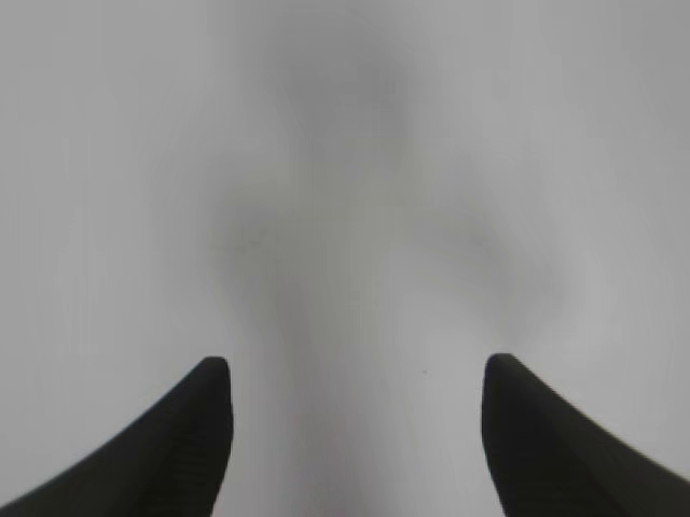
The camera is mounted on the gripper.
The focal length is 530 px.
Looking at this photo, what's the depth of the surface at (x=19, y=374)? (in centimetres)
That's 28.2 centimetres.
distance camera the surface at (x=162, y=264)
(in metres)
I'd say 0.259 metres.
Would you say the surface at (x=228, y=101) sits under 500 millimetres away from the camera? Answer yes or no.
yes
